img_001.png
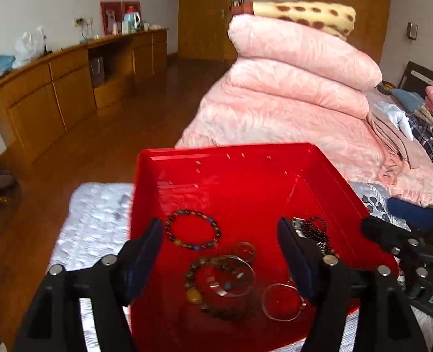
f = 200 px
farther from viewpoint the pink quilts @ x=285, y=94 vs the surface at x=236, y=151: pink quilts @ x=285, y=94
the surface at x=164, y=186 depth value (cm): 27.2
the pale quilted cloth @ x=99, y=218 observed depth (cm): 23.0
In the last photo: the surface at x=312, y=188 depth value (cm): 28.6
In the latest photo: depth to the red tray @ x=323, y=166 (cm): 25.5
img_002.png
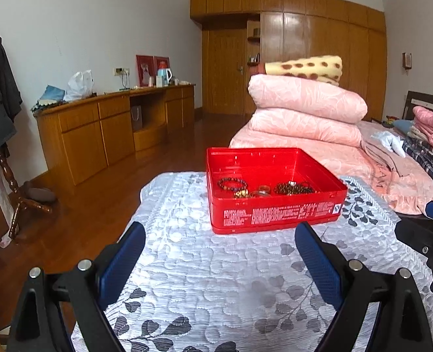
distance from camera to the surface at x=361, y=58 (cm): 225.5
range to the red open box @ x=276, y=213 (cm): 30.1
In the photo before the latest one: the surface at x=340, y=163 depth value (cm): 58.8
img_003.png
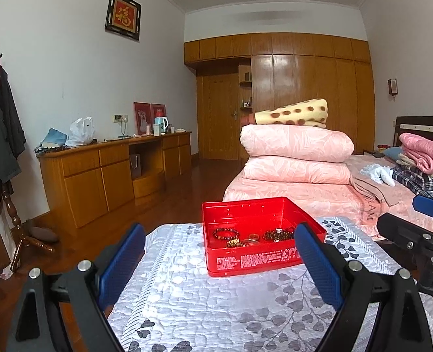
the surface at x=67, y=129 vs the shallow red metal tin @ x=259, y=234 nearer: shallow red metal tin @ x=259, y=234
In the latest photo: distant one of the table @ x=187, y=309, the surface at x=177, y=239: surface at x=177, y=239
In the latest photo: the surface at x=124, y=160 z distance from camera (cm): 175.3
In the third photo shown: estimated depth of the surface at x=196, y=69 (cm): 396.1
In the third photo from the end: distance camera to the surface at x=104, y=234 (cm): 21.5
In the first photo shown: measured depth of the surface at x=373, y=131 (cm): 63.2
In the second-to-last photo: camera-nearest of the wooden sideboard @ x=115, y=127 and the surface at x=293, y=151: surface at x=293, y=151
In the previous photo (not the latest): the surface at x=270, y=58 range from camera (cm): 286.8
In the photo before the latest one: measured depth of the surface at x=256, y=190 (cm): 42.4
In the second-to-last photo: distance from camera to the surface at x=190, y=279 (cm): 23.5
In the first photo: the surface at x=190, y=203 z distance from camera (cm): 26.3
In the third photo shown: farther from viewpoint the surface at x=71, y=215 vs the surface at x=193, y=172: surface at x=193, y=172
